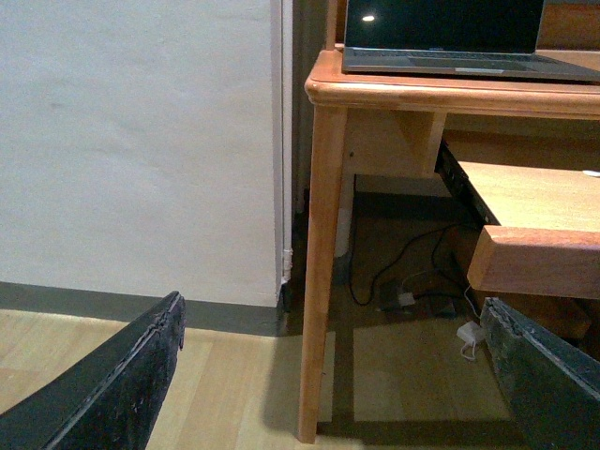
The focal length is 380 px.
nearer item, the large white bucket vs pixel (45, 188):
No large white bucket in this image.
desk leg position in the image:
(319, 282)
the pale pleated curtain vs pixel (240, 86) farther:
No pale pleated curtain in this image.
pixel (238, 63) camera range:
665 millimeters.
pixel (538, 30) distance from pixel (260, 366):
879 millimeters.
